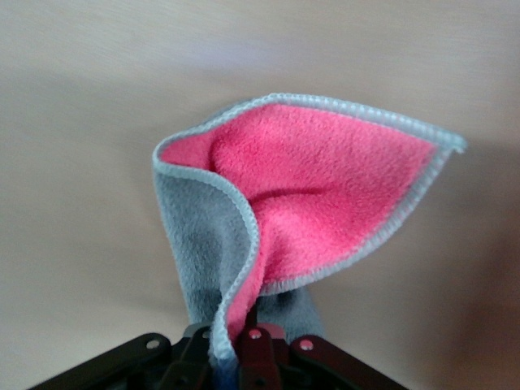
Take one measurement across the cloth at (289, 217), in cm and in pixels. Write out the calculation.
Physical span: about 14.2 cm
Edge pixels: (178, 273), (455, 134)
Span in the image = sqrt((455 - 178)^2 + (273 - 134)^2) = 310 px
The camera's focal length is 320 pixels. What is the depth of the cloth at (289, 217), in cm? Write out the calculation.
Depth = focal length * physical span / span in the image = 320 * 14.2 / 310 = 14.7 cm
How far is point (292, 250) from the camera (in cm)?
14.2
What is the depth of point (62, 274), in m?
0.175
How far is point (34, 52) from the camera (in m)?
0.138
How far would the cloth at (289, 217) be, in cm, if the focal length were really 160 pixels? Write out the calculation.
Depth = focal length * physical span / span in the image = 160 * 14.2 / 310 = 7.3 cm
